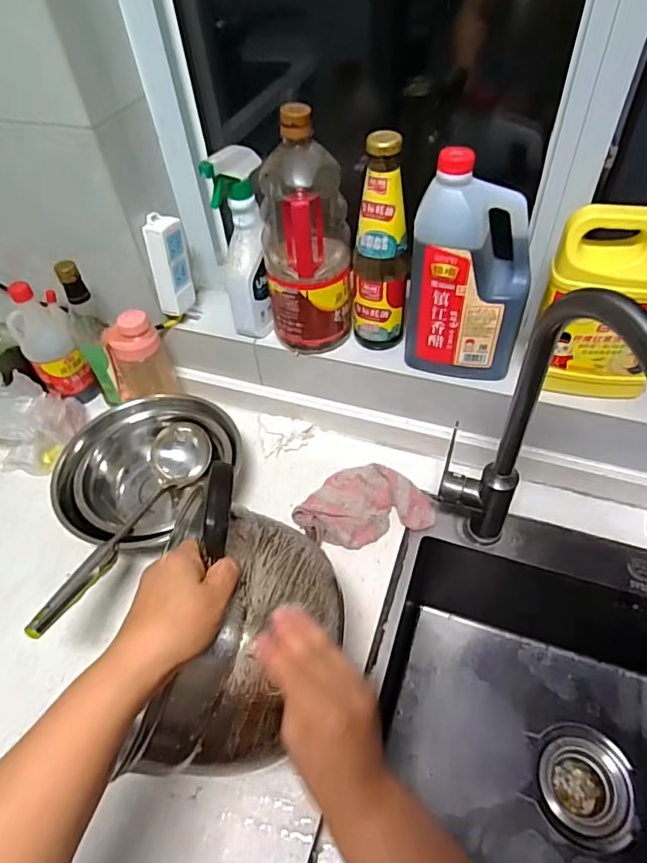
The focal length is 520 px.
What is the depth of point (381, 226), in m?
0.611
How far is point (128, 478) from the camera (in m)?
0.661
